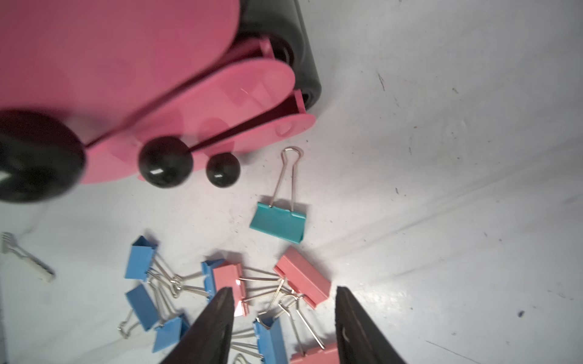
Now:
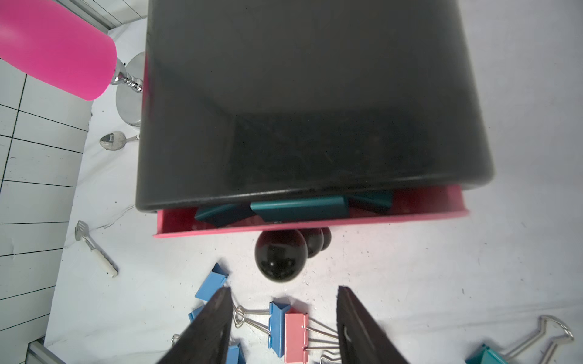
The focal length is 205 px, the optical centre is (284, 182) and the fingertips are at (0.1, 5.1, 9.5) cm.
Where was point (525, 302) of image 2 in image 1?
[463, 183]
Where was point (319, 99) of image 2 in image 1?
out of view
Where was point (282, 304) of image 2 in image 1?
[214, 260]
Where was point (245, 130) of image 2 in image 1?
out of view
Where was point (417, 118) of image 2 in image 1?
out of view
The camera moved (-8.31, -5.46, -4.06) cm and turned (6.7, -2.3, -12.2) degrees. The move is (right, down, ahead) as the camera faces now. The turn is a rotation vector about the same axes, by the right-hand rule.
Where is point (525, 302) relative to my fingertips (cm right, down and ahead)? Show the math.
Same point in image 1: (463, 183)
Lens distortion: small, but non-square pixels can throw off triangulation
Depth ≈ 18.5 cm
Right of the camera ≈ 21.9 cm
Down from the camera ≈ 10.2 cm
From the fingertips = (right, down, depth) − fingertips = (21.9, 10.2, 18.5) − (0.1, 5.1, 9.5) = (21.8, 5.1, 9.0) cm
Between the fingers? no
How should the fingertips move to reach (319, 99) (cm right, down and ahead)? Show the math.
Same point in image 1: out of view, so can't triangulate
Depth ≈ 9.4 cm
Right of the camera ≈ 1.6 cm
Down from the camera ≈ -3.5 cm
From the fingertips = (right, down, depth) − fingertips = (1.6, -3.5, 9.4) − (0.1, 5.1, 9.5) = (1.5, -8.6, -0.1) cm
Between the fingers? no
